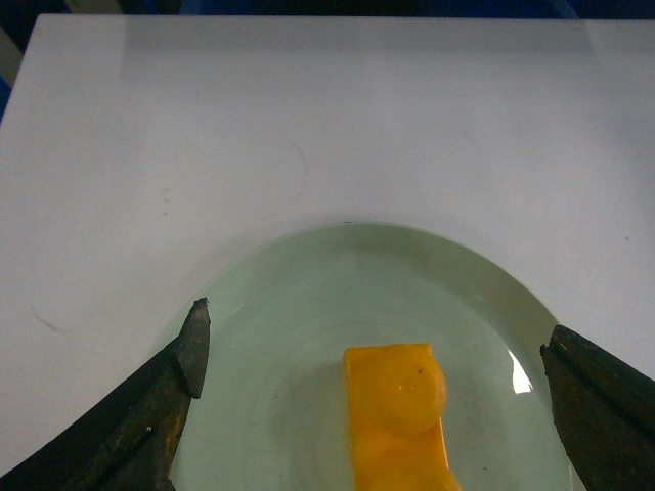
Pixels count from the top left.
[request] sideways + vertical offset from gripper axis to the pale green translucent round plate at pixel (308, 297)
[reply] left 2 centimeters and down 4 centimeters
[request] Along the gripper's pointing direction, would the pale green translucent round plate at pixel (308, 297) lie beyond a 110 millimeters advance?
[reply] no
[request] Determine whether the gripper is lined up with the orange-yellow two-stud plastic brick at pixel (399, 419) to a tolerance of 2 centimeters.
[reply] no
